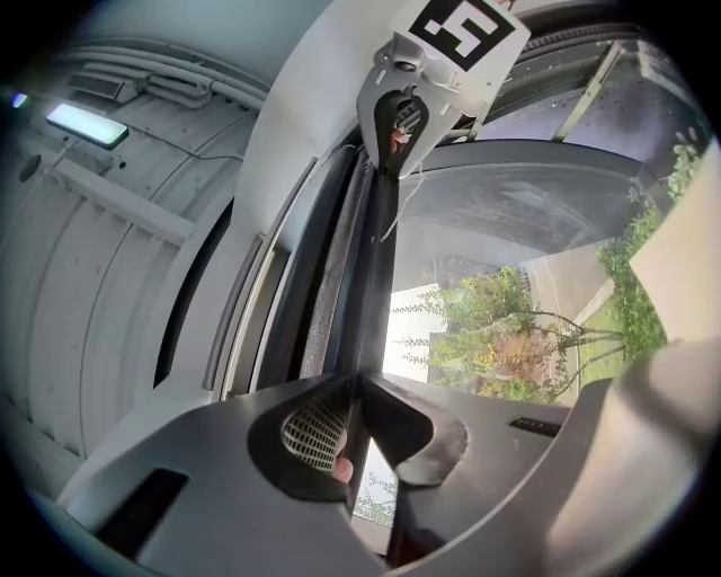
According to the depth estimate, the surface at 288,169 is 17.4 inches from the camera.
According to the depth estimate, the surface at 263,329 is 27.5 inches from the camera.
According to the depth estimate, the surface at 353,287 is 5.2 inches from the camera.
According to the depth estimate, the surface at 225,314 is 23.3 inches from the camera.
